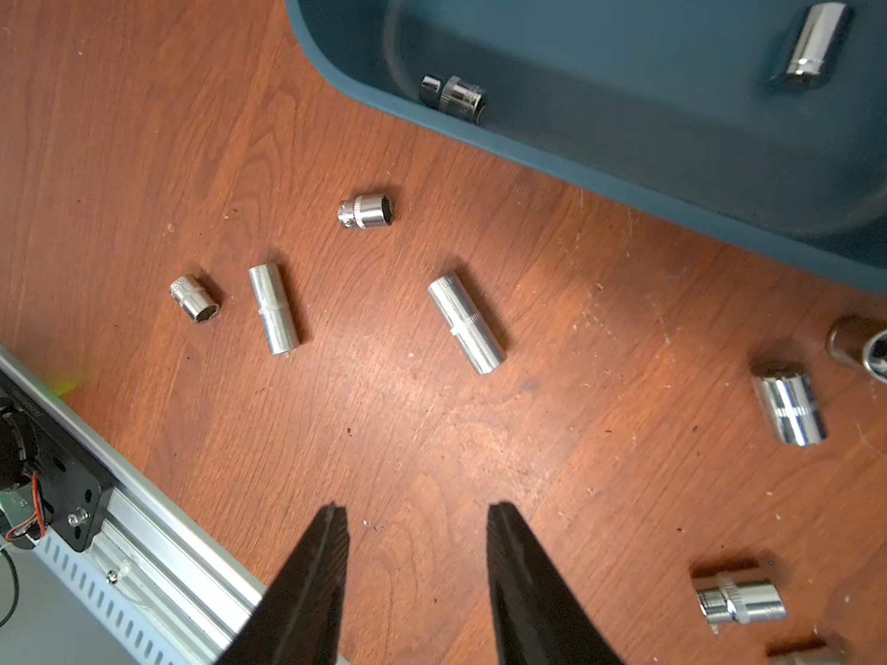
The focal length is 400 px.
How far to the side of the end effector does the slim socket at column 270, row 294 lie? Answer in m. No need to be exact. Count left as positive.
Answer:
+0.09
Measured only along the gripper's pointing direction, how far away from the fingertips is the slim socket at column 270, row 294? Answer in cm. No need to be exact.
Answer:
14
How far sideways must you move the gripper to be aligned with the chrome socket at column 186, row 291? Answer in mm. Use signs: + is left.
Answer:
+147
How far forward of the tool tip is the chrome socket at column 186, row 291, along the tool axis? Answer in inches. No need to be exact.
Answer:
6
